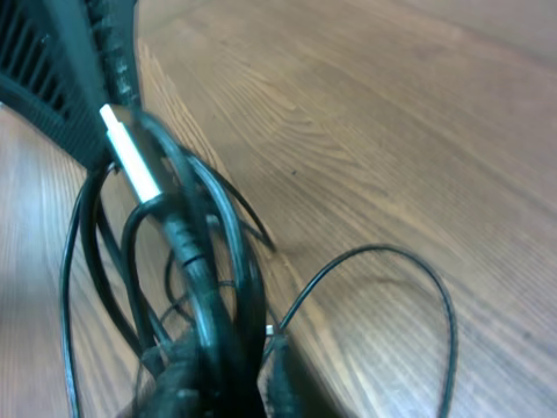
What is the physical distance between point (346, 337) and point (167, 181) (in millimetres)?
249

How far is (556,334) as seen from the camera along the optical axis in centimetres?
27.4

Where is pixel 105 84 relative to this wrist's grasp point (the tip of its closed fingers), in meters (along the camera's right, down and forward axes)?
(-0.039, -0.069, 0.004)

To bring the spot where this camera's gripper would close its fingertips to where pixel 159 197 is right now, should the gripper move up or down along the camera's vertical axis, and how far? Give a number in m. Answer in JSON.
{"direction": "up", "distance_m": 0.037}

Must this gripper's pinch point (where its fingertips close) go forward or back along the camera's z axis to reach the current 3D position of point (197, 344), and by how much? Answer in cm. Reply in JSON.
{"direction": "back", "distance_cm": 1.7}

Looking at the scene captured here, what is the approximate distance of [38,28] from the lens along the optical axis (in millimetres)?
95

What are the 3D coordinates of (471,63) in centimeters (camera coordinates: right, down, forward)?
(23.5, -17.8, 47.6)

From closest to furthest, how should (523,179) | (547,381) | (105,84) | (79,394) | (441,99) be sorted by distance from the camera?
(105,84), (547,381), (79,394), (523,179), (441,99)

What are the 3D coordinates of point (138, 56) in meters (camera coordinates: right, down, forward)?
(-0.277, -0.302, 0.721)

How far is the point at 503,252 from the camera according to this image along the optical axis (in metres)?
0.318

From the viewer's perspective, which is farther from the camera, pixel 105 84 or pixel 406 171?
pixel 406 171

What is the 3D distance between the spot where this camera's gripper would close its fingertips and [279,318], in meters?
0.233

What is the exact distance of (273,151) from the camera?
1.493 ft

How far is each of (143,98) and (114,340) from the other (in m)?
0.413

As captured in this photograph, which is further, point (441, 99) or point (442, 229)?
point (441, 99)

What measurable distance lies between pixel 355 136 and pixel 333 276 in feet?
0.595

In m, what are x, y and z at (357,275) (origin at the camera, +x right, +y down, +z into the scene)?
(0.068, 0.057, 0.331)

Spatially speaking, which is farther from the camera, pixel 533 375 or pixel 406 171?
pixel 406 171

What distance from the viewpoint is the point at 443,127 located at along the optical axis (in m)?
0.419

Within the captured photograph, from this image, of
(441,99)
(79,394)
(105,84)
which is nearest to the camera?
(105,84)

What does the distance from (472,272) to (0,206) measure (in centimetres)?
59.6

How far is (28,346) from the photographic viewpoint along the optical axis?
1.166 feet

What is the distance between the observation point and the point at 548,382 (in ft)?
0.845

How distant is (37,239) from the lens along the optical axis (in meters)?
0.450

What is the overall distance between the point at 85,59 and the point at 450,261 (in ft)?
1.015

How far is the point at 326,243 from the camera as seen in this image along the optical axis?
358mm

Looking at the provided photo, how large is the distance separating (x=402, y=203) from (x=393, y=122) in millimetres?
118
